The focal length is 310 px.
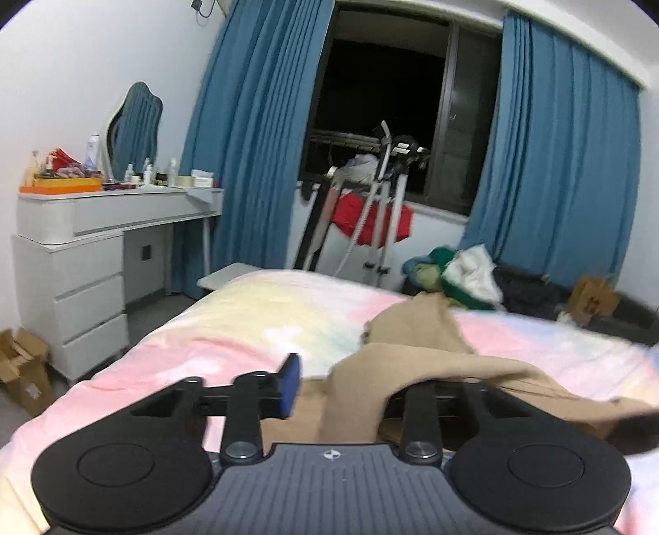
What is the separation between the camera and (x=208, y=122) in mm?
1630

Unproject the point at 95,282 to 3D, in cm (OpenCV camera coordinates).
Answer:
(-85.7, -2.2, 86.6)

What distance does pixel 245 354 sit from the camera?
0.381 m

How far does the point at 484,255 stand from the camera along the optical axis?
1392 millimetres

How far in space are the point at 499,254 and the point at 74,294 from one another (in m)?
2.054

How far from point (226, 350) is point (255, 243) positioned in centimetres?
151.2

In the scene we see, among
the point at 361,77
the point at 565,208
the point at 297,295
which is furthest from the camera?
the point at 361,77

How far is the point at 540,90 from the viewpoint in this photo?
49.91 inches

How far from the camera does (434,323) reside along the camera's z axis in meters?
0.431

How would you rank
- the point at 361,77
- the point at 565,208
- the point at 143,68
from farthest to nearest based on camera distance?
the point at 361,77, the point at 565,208, the point at 143,68

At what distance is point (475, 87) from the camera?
4.980 ft

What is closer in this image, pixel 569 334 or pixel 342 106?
pixel 569 334

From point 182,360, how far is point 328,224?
1.083 m

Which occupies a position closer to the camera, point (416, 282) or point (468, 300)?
point (468, 300)

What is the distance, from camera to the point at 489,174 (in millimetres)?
1494

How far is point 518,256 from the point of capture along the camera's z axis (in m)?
1.596

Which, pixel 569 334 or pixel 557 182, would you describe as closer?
pixel 569 334

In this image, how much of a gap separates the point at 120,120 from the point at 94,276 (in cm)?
76.5

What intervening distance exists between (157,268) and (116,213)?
928 millimetres

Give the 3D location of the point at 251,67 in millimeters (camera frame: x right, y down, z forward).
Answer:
(-506, -1370, 1499)

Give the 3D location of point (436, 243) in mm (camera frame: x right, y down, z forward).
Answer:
(609, -265, 1723)

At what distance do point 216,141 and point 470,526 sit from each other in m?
2.032

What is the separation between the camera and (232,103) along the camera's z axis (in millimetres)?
1588
